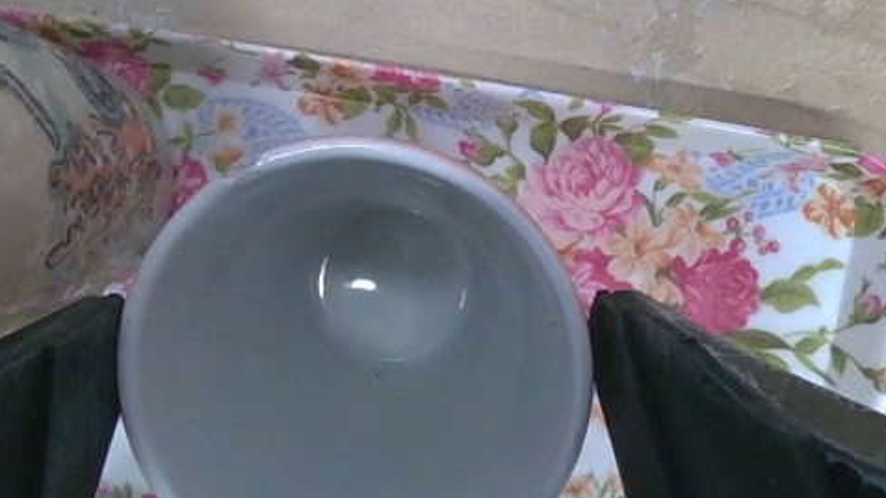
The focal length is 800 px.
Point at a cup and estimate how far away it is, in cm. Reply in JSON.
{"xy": [357, 350], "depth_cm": 17.2}
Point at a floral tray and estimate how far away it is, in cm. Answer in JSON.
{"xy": [751, 222], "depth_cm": 23.1}
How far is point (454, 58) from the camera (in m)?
0.238
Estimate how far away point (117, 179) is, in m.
0.191
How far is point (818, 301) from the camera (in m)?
0.231
